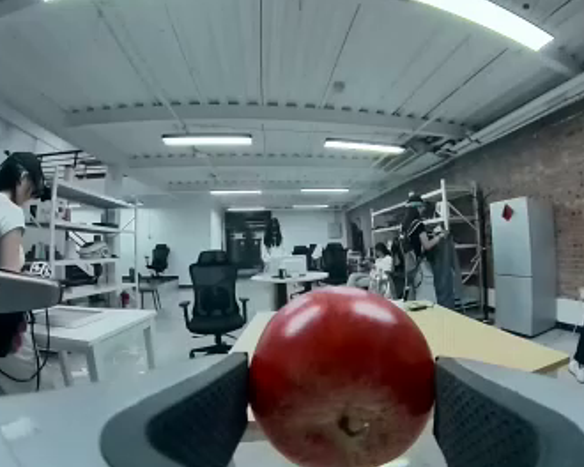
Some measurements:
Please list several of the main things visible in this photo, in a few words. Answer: Apple, gripper, office chairs, shelves, refrigerator, tables, people
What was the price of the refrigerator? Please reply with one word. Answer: Unknown
quick q: the spot at pixel column 105, row 317 under 0.8 m from the cam? Answer: no
What's the extra depth of the spot at pixel column 459, row 227 beyond the spot at pixel column 331, row 464? Answer: 3.58 m
I want to know how far the apple near column 342, row 377 is from the camera. Answer: 0.07 m
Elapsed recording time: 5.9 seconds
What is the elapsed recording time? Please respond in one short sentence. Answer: The elapsed recording time is 5.9 seconds.
Camera distance of the spot at pixel column 282, row 38? Answer: 2.01 m
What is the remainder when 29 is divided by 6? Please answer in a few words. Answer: The remainder is five
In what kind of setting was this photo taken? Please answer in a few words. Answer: An indoor workshop or office
